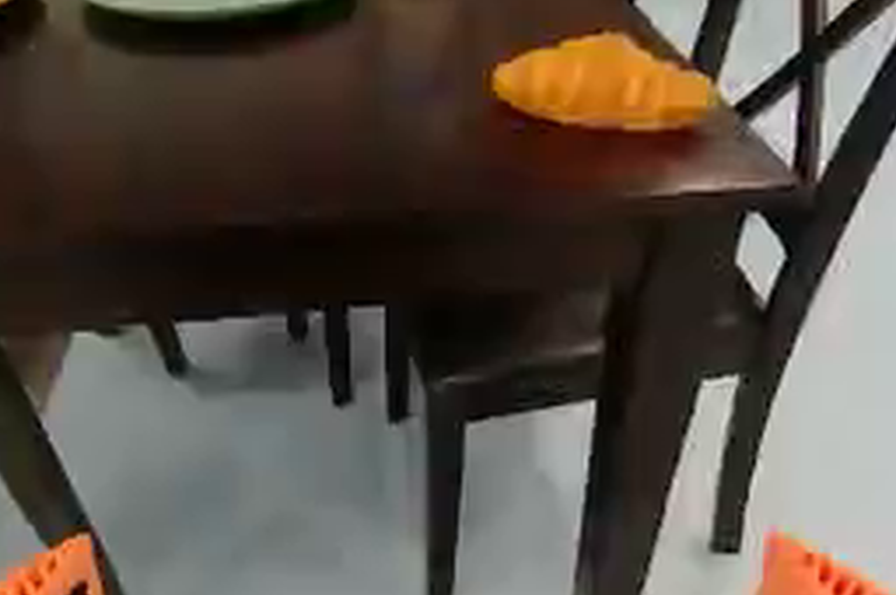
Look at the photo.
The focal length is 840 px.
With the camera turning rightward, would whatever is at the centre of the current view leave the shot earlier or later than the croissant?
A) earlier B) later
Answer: A
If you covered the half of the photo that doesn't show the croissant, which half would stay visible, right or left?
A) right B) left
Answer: A
